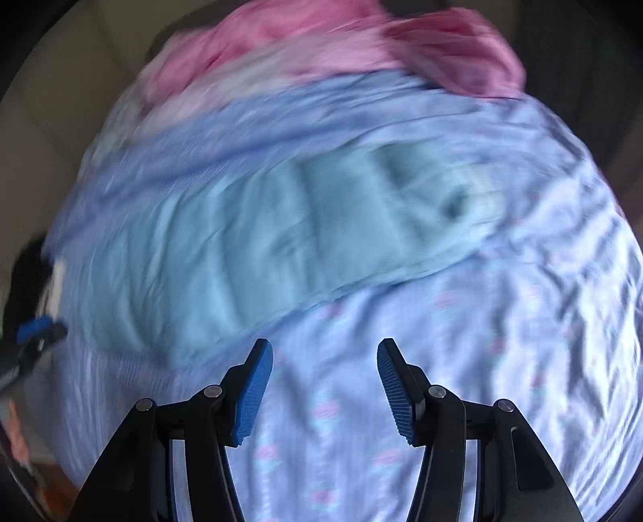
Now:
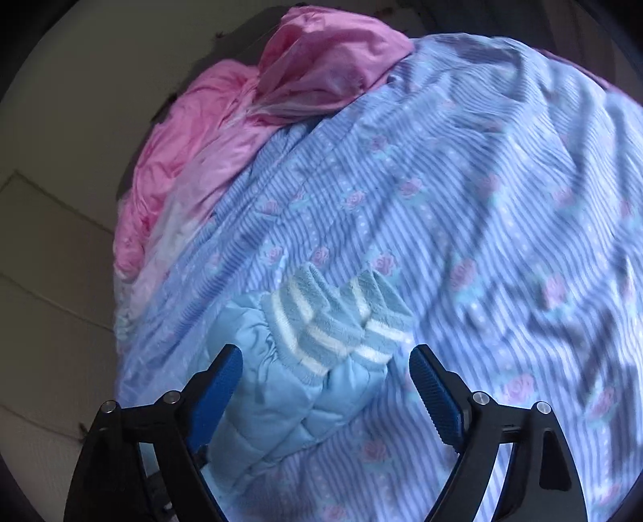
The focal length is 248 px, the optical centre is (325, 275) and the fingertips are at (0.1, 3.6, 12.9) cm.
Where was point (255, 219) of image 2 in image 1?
[371, 112]
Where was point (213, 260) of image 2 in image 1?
[316, 115]
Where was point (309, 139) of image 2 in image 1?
[433, 94]
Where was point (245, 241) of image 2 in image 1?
[351, 120]
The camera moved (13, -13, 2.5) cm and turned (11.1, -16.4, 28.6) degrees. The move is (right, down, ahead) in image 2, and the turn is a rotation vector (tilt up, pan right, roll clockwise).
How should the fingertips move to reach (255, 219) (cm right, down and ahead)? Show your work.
Same point in image 1: (371, 112)
Lens distortion: large, but it mostly cancels out here
With the camera's turn undone = (371, 112) rotated by (-11.1, 16.4, -28.6) degrees = (367, 148)
Parallax in x = 367 - 255 = 112 px
Pixels from centre = 367 - 325 = 42 px
Depth = (focal length * move right - pixels from centre * move ahead) / parallax = (248 * 13 - 42 * 2.5) / 112 = (3224 - 105) / 112 = 3119 / 112 = 27.8 cm
Right of the camera ≈ -8.2 cm
Down from the camera ≈ -6.7 cm
From the fingertips = (right, down, depth) - fingertips = (-8.2, -6.7, 27.8) - (0.1, 3.6, 12.9) = (-8.3, -10.3, 14.9) cm
Between the fingers? no
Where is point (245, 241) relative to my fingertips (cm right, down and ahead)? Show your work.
Same point in image 1: (351, 120)
Lens distortion: large, but it mostly cancels out here
With the camera's turn undone = (351, 120) rotated by (-11.1, 16.4, -28.6) degrees = (354, 165)
Parallax in x = 354 - 245 = 109 px
Pixels from centre = 354 - 325 = 29 px
Depth = (focal length * move right - pixels from centre * move ahead) / parallax = (248 * 13 - 29 * 2.5) / 109 = (3224 - 72.5) / 109 = 3151.5 / 109 = 28.9 cm
Right of the camera ≈ -9.7 cm
Down from the camera ≈ -4.2 cm
From the fingertips = (right, down, depth) - fingertips = (-9.7, -4.2, 28.9) - (0.1, 3.6, 12.9) = (-9.8, -7.8, 16.0) cm
Between the fingers? no
